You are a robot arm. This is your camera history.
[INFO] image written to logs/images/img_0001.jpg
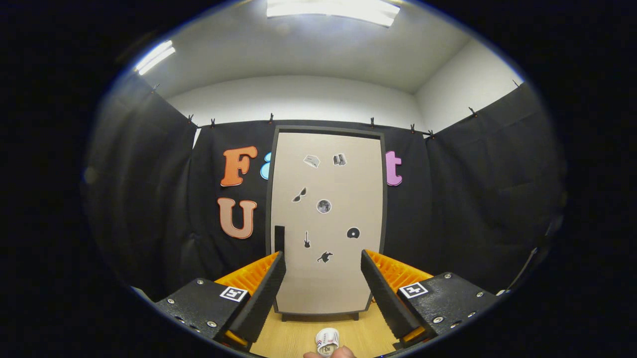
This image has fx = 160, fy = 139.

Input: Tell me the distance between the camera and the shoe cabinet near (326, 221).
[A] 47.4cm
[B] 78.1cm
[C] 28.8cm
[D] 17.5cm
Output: [A]
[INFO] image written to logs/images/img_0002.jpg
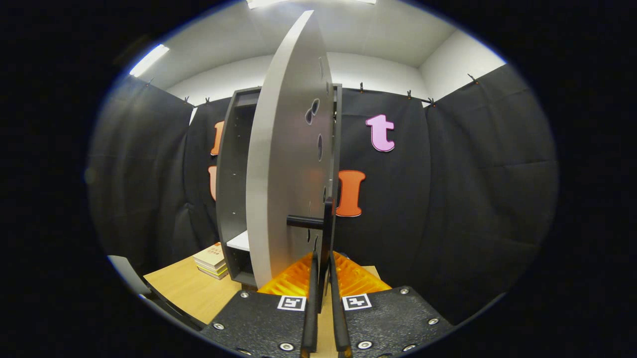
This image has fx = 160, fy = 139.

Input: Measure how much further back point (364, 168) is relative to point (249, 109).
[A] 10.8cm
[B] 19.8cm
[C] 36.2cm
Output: [C]
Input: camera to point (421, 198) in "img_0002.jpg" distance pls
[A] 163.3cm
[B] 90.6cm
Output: [B]
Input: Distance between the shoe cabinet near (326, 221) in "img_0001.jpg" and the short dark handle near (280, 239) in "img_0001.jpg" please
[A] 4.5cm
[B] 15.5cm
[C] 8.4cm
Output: [B]
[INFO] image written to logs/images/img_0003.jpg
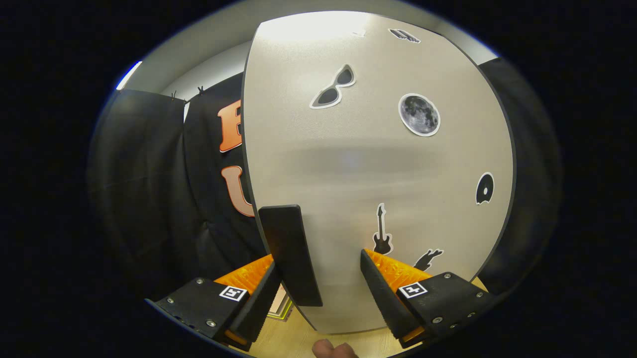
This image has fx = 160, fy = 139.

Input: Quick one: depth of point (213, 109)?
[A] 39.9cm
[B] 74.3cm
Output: [B]
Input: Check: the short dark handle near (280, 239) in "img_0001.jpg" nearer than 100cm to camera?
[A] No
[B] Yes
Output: [B]
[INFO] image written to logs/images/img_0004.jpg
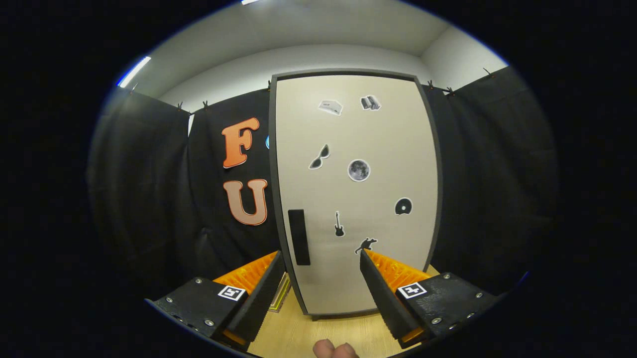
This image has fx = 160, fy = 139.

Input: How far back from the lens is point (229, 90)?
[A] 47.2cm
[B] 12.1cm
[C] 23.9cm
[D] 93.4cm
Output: [D]
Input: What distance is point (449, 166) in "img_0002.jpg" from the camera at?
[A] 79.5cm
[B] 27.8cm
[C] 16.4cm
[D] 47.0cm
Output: [A]
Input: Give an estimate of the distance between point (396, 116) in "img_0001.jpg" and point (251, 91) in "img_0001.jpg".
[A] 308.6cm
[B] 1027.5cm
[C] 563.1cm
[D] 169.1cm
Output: [D]
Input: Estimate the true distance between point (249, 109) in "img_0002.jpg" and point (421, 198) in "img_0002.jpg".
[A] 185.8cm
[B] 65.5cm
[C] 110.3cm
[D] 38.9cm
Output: [C]
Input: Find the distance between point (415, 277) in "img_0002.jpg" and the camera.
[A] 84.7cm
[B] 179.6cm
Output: [A]
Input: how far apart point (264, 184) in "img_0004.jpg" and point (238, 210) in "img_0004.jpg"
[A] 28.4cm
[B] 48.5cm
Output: [A]
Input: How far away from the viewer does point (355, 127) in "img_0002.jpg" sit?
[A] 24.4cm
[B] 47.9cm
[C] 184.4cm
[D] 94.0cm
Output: [D]
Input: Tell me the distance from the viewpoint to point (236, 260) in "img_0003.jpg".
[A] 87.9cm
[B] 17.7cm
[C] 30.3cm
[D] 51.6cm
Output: [A]
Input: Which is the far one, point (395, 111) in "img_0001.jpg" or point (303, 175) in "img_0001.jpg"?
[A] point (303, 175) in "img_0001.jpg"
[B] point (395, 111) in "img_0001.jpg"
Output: [B]
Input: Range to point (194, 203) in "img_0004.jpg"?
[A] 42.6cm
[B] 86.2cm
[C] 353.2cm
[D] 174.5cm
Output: [B]
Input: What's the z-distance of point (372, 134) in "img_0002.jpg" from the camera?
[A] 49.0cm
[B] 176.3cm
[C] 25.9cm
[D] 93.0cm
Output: [D]
